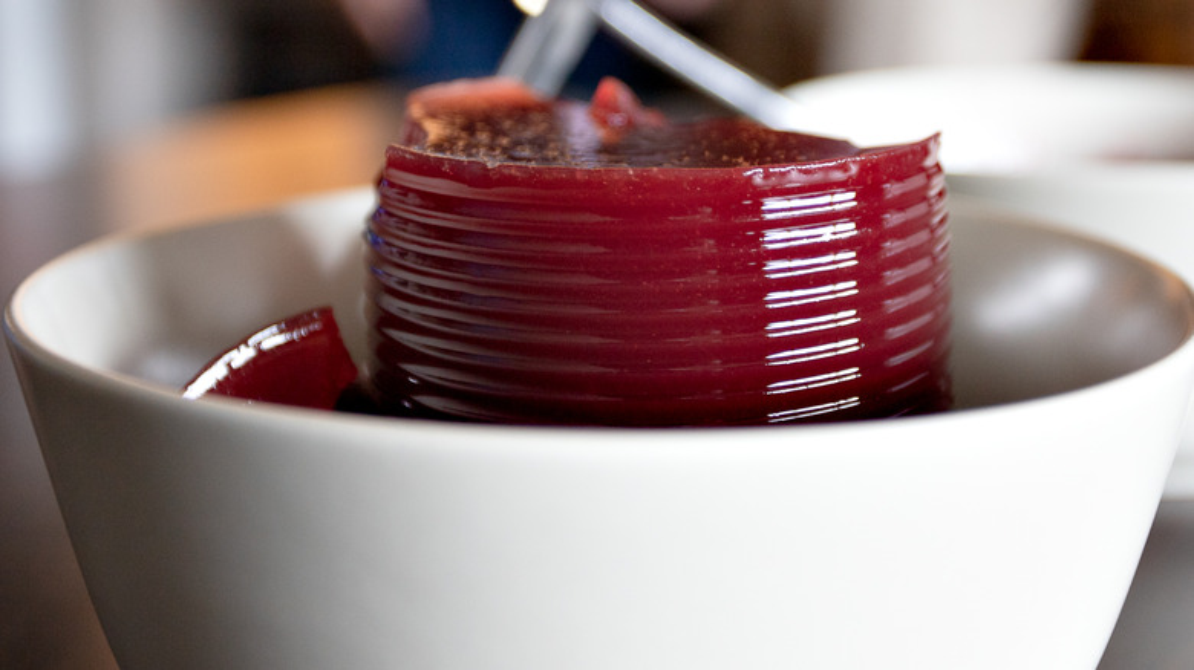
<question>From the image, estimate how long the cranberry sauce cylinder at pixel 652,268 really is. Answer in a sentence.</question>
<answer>The maximum extent of the cranberry sauce cylinder at pixel 652,268 is roughly 7.3 centimeters.</answer>
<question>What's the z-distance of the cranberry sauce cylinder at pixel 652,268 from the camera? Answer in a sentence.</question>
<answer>In camera coordinates, the cranberry sauce cylinder at pixel 652,268 has a depth of 24.0 centimeters.</answer>
